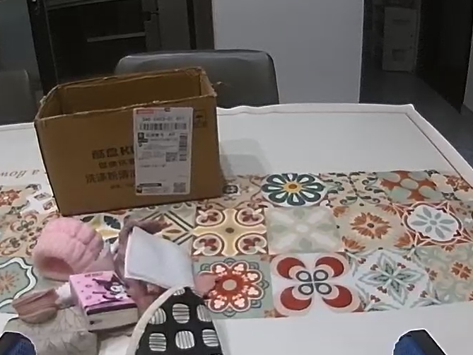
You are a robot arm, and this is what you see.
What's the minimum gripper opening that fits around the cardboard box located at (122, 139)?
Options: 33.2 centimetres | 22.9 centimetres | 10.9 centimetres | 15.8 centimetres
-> 22.9 centimetres
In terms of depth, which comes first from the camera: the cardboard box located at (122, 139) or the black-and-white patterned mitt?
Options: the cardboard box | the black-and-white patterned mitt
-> the black-and-white patterned mitt
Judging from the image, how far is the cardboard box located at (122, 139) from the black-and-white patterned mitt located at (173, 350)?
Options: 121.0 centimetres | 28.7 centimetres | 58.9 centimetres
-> 28.7 centimetres
